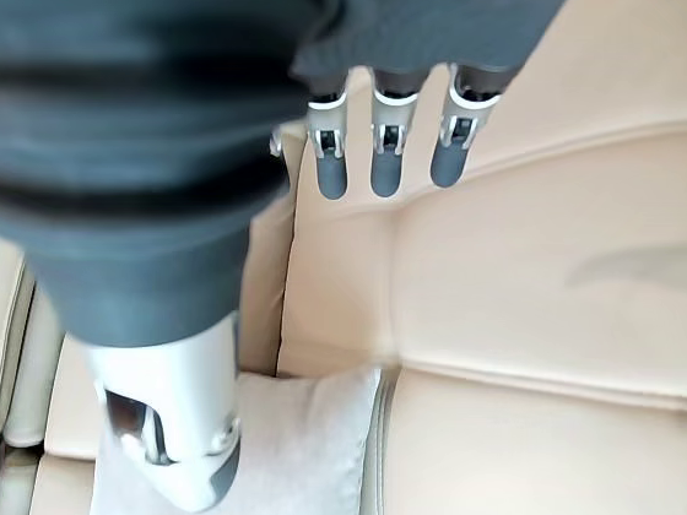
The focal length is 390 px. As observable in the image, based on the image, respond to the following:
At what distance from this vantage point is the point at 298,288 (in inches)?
25.17

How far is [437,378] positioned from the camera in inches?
15.61

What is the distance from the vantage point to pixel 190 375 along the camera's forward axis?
0.214 feet

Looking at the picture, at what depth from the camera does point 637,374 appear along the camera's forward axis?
0.948 ft

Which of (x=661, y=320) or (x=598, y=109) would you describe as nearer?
(x=661, y=320)

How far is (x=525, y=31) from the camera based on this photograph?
8.0cm

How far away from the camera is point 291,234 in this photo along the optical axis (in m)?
0.722

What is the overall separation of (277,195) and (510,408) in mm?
343

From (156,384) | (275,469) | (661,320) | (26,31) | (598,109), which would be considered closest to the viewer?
(26,31)

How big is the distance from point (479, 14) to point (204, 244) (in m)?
0.061

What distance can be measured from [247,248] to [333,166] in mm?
113

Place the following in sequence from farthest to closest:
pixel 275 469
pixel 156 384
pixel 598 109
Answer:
pixel 275 469 > pixel 598 109 > pixel 156 384

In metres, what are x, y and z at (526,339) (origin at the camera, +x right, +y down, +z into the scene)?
(0.153, 0.069, 0.340)

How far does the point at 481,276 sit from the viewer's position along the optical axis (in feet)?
1.248

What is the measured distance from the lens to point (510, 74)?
12.1 centimetres

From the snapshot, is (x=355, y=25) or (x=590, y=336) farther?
(x=590, y=336)

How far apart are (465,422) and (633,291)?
173 mm

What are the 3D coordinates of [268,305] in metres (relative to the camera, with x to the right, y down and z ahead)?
(-0.138, 0.089, 0.699)

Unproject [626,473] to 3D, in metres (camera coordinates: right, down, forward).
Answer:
(0.194, 0.149, 0.279)

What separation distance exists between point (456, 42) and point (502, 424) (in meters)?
0.340

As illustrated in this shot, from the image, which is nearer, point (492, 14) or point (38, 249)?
point (38, 249)

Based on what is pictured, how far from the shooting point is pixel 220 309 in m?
0.064

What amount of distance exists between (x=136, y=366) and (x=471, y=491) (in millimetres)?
374
